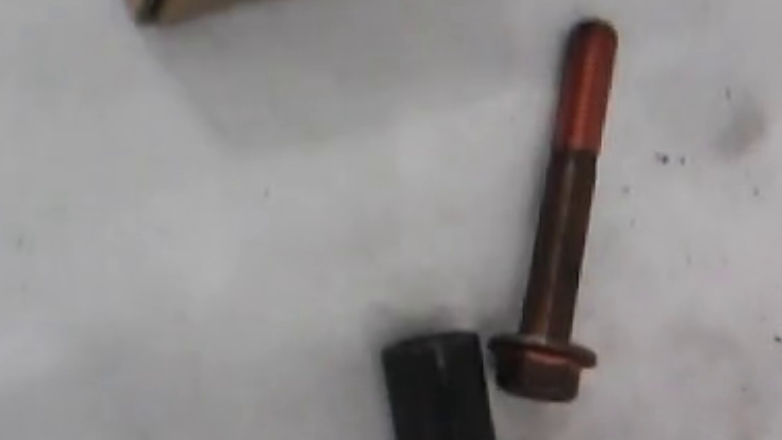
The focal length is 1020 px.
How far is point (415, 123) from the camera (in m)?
0.188
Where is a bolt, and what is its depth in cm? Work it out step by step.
Location: (542, 364)
Edges: (540, 398), (560, 86)
Size in pixels = sqrt((560 - 540)^2 + (398 - 86)^2) = 313 px
Physical size ≈ 6.0 cm
Depth = focal length * physical size / size in pixels = 1020 * 6.0 / 313 = 19.6 cm
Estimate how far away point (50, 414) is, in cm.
16.3
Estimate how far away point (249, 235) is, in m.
0.176
